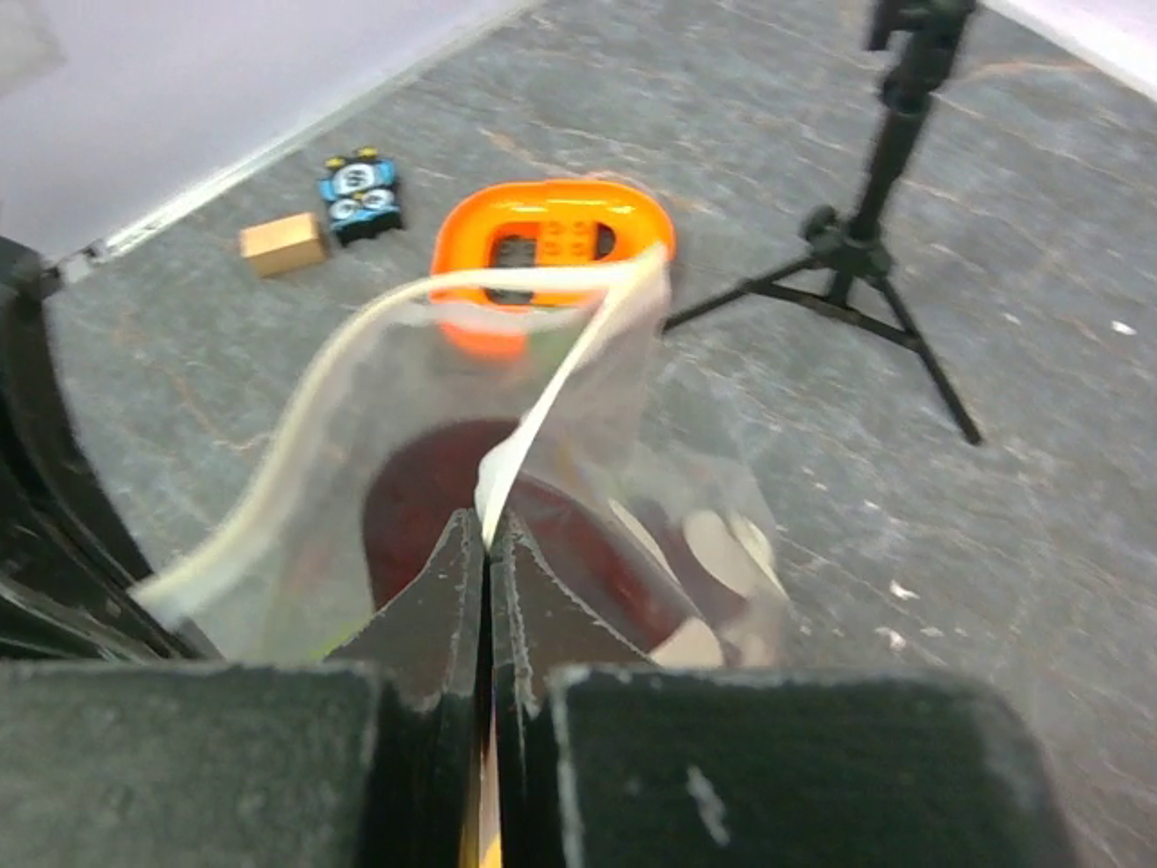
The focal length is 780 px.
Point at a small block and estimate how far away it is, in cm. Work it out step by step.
Pixel: (281, 241)
Edge pixels: (243, 256), (322, 234)
Apparent span = sqrt((322 - 243)^2 + (256 - 234)^2) = 82 px
Physical span ≈ 5.5 cm
Depth = focal length * physical span / apparent span = 780 * 5.5 / 82 = 52.3 cm
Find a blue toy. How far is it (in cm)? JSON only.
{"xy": [358, 181], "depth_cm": 54.0}
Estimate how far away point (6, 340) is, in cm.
13.4
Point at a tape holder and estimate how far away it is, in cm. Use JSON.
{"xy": [554, 235], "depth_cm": 47.9}
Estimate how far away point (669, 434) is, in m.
0.442
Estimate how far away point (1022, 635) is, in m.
0.370
